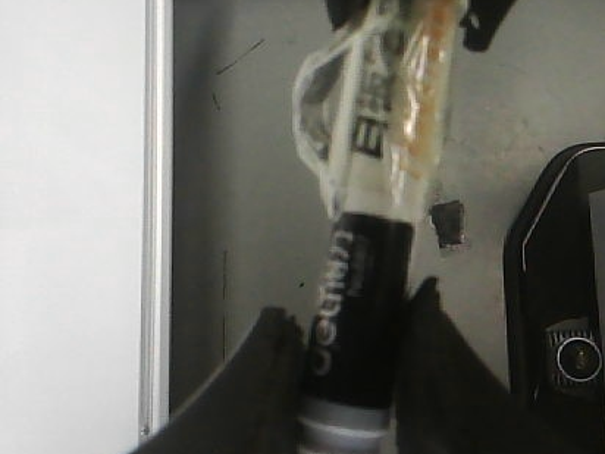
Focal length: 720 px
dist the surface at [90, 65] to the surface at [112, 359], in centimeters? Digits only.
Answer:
15.1
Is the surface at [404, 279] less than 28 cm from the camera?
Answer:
yes
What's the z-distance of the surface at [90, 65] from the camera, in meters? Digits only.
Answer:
0.380
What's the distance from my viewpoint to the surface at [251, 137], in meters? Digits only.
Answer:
1.079
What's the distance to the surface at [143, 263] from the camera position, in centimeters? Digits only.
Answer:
39.4
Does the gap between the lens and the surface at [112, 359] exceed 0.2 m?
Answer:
yes
